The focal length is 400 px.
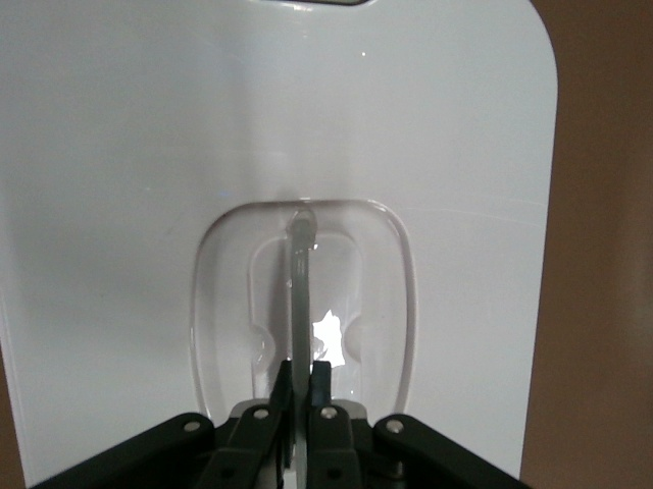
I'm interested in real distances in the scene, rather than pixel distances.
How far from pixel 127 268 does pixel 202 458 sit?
78 millimetres

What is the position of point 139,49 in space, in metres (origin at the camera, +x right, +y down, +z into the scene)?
(-0.067, -0.070, 0.137)

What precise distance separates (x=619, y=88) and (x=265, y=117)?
38.1cm

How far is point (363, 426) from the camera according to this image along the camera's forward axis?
4.67 inches

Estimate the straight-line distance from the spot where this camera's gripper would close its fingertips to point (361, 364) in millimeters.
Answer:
32

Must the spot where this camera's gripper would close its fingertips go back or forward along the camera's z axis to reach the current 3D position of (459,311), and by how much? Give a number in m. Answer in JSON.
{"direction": "forward", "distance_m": 0.025}

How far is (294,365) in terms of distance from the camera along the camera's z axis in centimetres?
14.2

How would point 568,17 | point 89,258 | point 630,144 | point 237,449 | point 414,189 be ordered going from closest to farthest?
point 237,449 → point 89,258 → point 414,189 → point 568,17 → point 630,144

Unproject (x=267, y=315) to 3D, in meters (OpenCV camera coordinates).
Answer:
(-0.025, 0.027, 0.163)

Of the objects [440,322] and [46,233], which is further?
[440,322]

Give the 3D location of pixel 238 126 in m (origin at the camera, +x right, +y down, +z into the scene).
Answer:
(-0.034, -0.045, 0.146)

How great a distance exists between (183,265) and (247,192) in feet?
0.124

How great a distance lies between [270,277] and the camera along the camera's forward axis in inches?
6.31

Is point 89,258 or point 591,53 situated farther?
point 591,53

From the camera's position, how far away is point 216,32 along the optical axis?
0.138m

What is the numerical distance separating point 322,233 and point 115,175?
0.080 metres

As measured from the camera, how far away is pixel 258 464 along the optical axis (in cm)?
8.9

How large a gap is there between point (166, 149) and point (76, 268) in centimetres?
5.7

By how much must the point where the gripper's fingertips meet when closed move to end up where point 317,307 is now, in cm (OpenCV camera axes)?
(0.5, -3.8, 0.3)

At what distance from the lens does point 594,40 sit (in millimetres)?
351

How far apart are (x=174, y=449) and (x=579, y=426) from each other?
1.553 feet

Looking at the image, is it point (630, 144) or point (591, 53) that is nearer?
point (591, 53)

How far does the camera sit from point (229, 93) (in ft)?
0.468

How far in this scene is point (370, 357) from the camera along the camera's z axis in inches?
7.17

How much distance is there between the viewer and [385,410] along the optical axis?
0.195m

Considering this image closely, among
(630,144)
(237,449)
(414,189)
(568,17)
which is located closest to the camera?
(237,449)

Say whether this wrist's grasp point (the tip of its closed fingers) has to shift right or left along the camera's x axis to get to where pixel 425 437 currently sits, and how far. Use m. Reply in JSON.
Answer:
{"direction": "right", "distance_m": 0.036}
